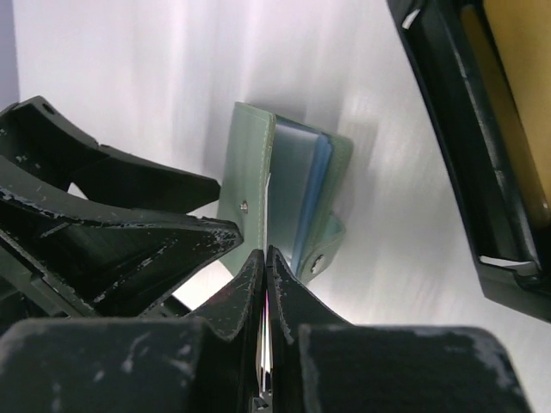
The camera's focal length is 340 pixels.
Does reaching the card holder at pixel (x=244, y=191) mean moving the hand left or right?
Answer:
Left
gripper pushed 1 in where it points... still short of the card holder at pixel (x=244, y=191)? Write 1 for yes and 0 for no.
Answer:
1
